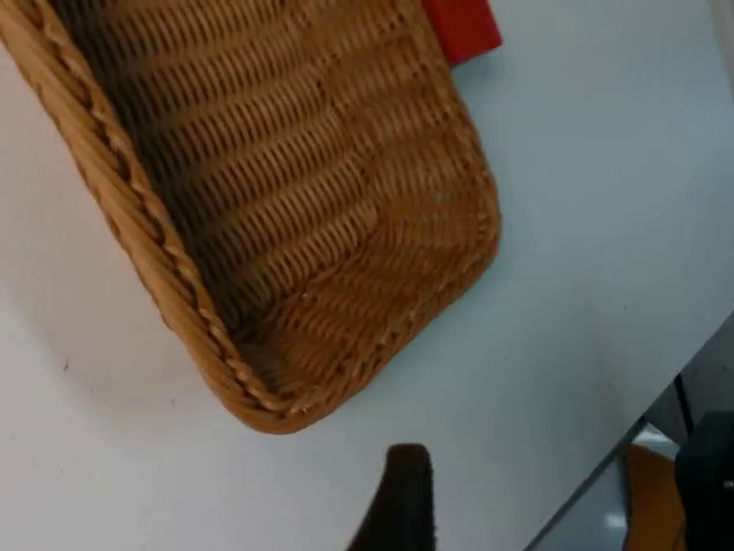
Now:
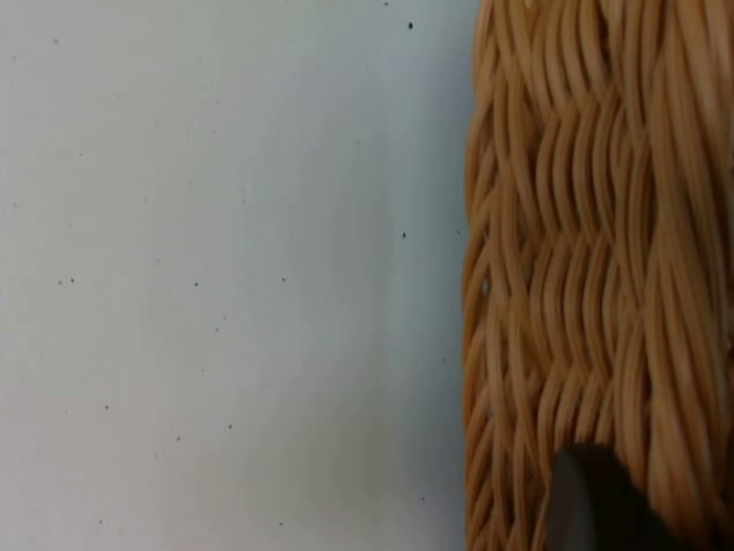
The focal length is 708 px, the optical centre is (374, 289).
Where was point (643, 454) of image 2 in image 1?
moved
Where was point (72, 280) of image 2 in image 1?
out of view
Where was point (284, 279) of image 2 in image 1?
out of view
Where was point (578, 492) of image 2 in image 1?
on the gripper
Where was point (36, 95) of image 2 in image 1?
out of view
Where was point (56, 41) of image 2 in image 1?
out of view
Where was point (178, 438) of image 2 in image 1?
out of view
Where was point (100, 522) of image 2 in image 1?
out of view
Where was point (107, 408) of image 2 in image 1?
out of view
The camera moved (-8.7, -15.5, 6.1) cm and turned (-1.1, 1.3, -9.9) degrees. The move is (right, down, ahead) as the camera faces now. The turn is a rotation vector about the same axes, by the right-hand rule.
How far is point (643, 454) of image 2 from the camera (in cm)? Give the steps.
In image 1: it moved, so can't triangulate
Depth ≈ 10.0 cm
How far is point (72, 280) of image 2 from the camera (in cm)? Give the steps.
In image 1: out of view, so can't triangulate
Depth ≈ 16.8 cm
